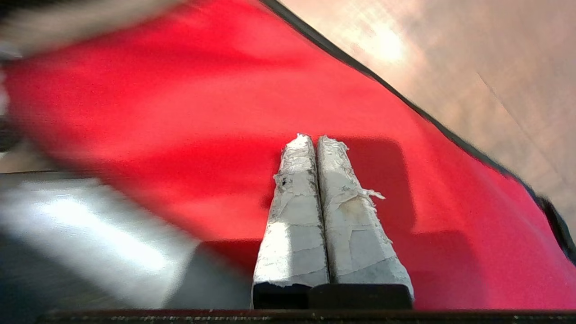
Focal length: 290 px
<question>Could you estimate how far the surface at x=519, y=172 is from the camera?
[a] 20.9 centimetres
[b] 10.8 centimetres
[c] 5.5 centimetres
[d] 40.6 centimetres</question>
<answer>a</answer>
